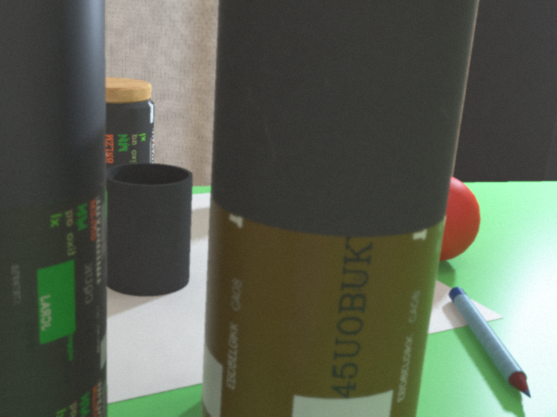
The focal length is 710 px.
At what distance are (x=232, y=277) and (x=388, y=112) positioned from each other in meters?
0.079

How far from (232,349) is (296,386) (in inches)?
1.05

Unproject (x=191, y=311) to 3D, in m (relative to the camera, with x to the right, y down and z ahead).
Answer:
(-0.063, 0.075, 0.513)

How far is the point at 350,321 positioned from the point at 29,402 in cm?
12.2

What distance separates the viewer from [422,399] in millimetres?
426

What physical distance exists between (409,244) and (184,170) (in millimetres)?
343

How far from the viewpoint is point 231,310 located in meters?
0.250

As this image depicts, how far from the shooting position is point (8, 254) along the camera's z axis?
0.771 feet

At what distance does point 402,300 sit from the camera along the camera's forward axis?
9.54 inches

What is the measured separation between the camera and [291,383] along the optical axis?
24.4 centimetres

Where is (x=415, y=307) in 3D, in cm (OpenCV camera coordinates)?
(4.8, 3.5, 24.9)

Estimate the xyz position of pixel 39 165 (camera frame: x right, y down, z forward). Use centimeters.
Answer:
(-8.0, -1.4, 23.3)

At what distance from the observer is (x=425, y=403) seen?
0.422 m

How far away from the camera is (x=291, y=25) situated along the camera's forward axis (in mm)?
211

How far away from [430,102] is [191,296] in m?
0.350

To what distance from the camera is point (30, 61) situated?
0.222 meters

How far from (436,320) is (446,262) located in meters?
0.128

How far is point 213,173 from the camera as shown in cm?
25.4
